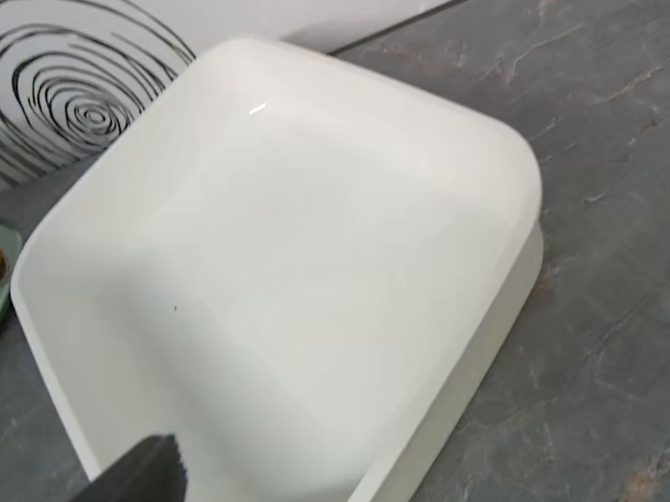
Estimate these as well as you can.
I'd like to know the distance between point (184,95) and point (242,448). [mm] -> About 269 millimetres.
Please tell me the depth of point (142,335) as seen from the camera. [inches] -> Roughly 17.2 inches.
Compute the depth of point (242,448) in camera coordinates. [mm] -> Estimated at 349 millimetres.
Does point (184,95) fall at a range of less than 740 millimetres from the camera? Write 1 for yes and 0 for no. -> 1
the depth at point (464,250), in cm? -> Estimated at 32.2 centimetres.
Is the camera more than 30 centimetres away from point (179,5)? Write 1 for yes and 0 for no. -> 1
